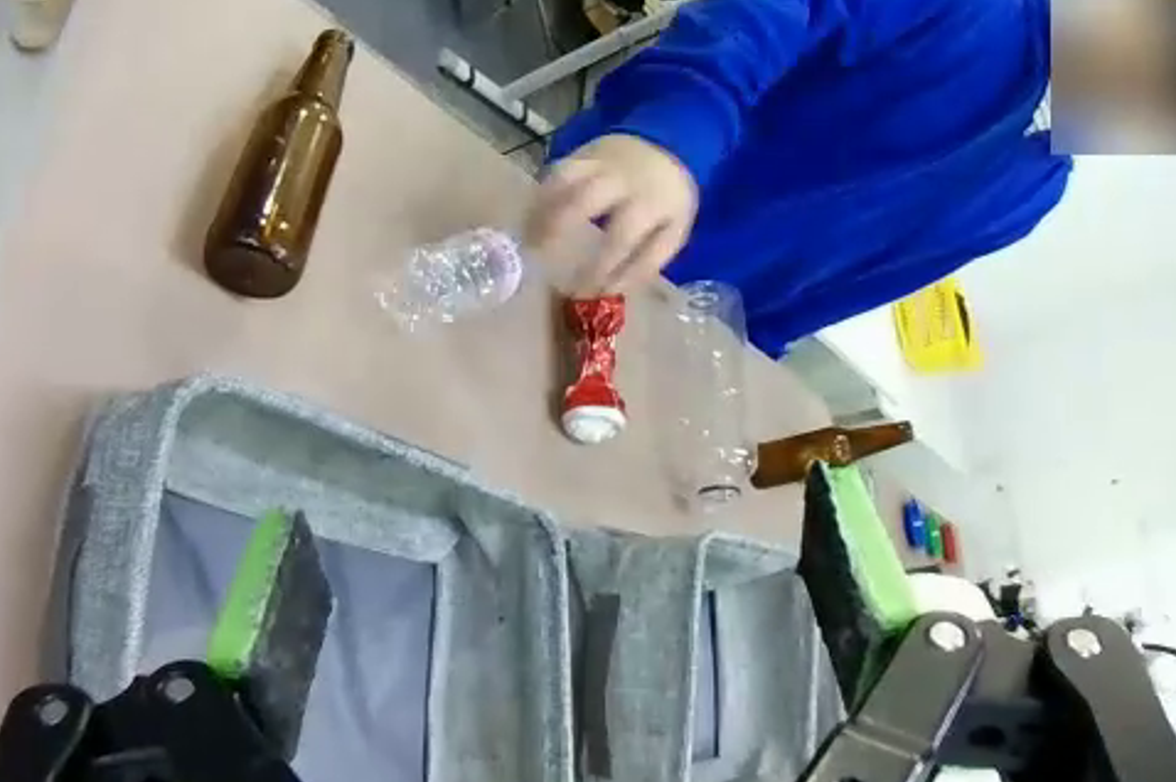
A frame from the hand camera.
If you counted objects on each side of the photo's vertical midline, which side's count, left or right, would include the brown bottle seen at 262,232?

left

If the arm on the image's left takes whichever of the two is further left, which does it take, the small labelled plastic bottle seen at 453,276 or the brown bottle seen at 262,232?

the brown bottle

